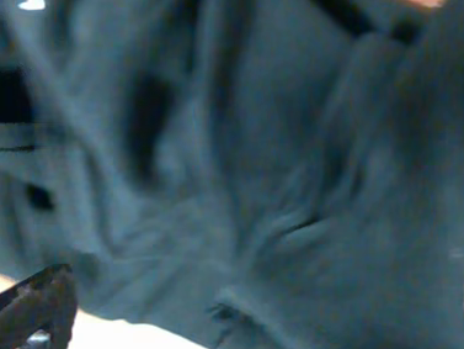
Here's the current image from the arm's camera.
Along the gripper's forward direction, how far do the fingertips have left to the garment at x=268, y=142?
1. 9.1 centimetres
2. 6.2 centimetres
2.

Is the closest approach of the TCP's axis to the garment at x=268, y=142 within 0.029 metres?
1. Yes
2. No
1.

